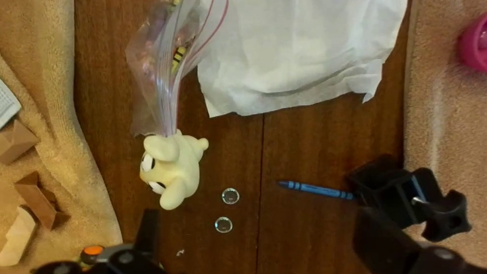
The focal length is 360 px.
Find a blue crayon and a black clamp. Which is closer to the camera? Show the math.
Blue crayon: at (314, 189), depth: about 39.2 cm
Black clamp: at (401, 194), depth: about 32.5 cm
Compare the depths: 32.5 < 39.2
Closer to the camera: black clamp
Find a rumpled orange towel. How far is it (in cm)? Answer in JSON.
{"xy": [45, 51], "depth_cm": 34.5}
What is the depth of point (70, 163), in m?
0.363
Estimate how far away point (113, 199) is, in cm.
40.3
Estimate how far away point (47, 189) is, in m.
0.389
